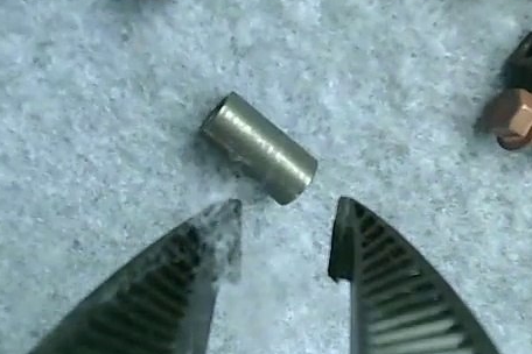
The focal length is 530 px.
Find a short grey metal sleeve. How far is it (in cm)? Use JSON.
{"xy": [258, 148], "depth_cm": 14.8}
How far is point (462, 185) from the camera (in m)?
0.171
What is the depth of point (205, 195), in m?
0.168
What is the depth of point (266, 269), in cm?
17.6
